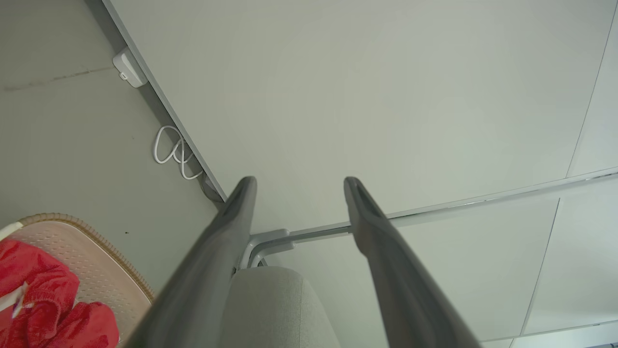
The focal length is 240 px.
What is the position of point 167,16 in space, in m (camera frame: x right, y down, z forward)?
(-0.348, -0.370, 0.563)

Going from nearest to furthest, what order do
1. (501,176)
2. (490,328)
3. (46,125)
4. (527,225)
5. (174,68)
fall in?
1. (46,125)
2. (174,68)
3. (501,176)
4. (527,225)
5. (490,328)

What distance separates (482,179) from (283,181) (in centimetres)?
67.4

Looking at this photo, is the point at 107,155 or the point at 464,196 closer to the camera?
the point at 107,155

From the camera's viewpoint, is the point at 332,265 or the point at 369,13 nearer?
the point at 369,13

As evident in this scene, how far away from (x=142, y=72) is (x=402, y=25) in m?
0.703

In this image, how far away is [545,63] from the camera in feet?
1.924

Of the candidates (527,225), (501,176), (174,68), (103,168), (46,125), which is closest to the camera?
(46,125)

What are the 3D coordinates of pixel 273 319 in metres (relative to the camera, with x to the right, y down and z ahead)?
(-0.089, 0.375, 0.570)

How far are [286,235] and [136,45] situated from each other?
0.779 meters

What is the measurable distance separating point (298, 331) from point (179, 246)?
1.364ft

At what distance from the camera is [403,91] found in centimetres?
64.3

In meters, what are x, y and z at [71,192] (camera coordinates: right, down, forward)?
(-0.478, 0.052, 0.451)

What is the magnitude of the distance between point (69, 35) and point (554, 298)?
2.111m

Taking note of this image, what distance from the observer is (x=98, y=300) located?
39.4 centimetres

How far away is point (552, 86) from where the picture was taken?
616 millimetres

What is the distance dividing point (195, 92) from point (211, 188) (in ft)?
1.242

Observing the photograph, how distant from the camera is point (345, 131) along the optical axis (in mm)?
710

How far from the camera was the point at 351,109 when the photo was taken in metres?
0.675

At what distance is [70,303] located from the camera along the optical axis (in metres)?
0.351

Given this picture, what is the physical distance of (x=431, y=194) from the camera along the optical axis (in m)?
0.823

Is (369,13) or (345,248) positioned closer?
(369,13)

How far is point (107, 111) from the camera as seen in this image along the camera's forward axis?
0.567 metres
